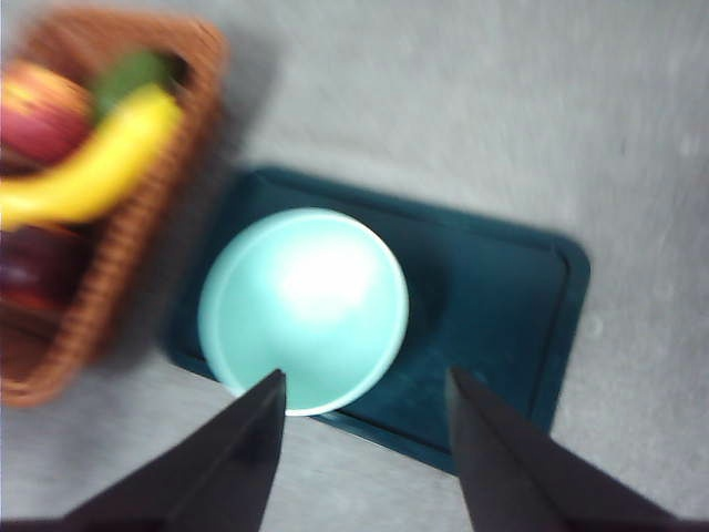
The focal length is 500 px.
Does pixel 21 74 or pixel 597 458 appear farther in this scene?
pixel 21 74

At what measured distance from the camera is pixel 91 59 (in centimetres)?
42.5

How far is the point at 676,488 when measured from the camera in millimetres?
277

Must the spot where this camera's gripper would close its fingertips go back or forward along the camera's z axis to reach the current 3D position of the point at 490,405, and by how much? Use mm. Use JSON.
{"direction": "back", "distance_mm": 23}

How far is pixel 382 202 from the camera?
35.7cm

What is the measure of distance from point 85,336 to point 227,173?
0.518ft

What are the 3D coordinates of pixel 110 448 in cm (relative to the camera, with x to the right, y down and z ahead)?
(-17.7, 12.9, 35.2)

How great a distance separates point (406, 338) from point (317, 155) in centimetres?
15.7

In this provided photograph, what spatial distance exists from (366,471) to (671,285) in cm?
22.1

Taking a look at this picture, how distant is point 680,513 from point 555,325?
0.119 metres

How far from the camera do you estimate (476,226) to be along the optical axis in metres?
0.338

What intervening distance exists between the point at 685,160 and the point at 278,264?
0.903 ft

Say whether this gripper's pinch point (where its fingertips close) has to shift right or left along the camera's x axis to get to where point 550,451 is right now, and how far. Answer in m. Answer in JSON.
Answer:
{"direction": "right", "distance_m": 0.030}

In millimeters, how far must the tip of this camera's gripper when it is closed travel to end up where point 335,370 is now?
194

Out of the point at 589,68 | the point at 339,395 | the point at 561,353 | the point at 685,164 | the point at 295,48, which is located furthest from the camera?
the point at 295,48

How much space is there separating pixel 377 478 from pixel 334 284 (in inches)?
4.96

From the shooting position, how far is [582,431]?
295mm

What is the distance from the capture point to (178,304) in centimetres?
36.8

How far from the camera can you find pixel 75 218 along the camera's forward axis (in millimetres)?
373

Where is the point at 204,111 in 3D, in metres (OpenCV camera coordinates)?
(-0.113, -0.109, 0.358)

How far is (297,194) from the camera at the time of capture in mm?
376

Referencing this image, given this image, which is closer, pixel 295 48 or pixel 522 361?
pixel 522 361

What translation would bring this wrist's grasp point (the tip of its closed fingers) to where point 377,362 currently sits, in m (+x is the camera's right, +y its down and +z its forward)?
(0.007, 0.025, 0.155)

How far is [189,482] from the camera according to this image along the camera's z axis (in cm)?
7.5

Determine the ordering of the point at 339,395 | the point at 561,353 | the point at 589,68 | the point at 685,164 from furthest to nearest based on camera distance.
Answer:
the point at 589,68 → the point at 685,164 → the point at 561,353 → the point at 339,395

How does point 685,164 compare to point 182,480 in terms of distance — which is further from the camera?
point 685,164

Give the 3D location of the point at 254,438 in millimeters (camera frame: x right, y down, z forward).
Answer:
(-21, 33, 96)
